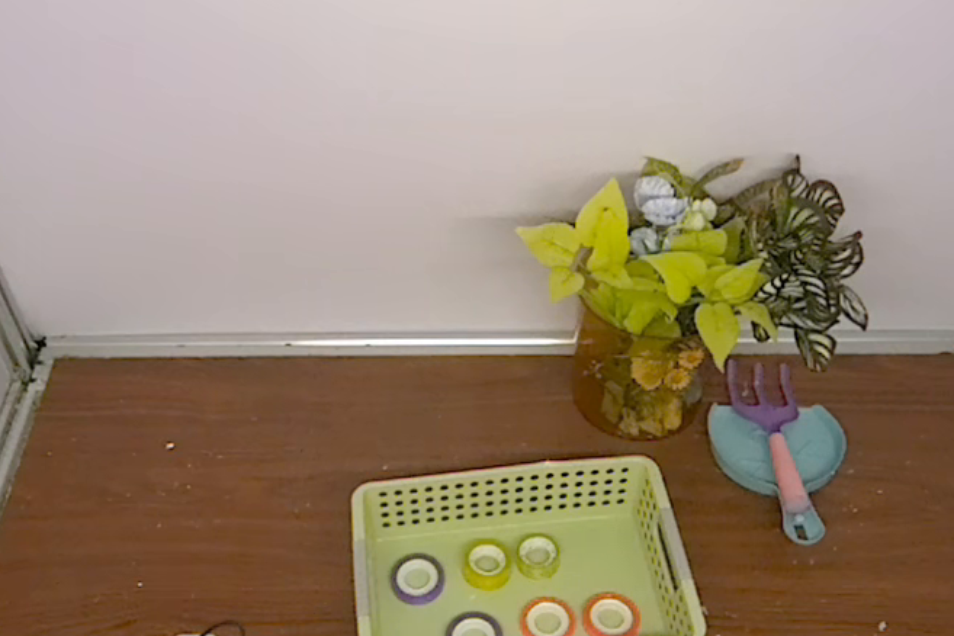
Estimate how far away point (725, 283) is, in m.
0.945
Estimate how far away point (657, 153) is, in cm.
107.7
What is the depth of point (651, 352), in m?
1.056
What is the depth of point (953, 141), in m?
1.061
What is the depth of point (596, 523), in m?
1.052
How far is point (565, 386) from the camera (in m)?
1.188
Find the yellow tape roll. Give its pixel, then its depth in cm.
(487, 562), 103.3 cm
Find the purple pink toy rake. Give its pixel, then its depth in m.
(777, 410), 1.166 m
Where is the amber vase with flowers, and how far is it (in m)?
(662, 272), 0.935 m
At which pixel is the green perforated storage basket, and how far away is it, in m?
(471, 590), 1.020 m
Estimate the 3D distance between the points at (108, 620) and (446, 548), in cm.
33.2
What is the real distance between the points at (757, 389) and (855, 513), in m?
0.181
